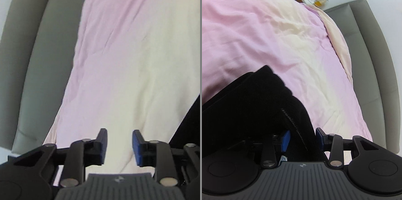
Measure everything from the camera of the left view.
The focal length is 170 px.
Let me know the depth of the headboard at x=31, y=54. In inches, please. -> roughly 32.1 inches
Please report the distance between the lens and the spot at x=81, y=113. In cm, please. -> roughly 43.5 centimetres
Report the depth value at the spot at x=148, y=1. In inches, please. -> roughly 10.1 inches
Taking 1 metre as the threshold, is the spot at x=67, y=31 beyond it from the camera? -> no
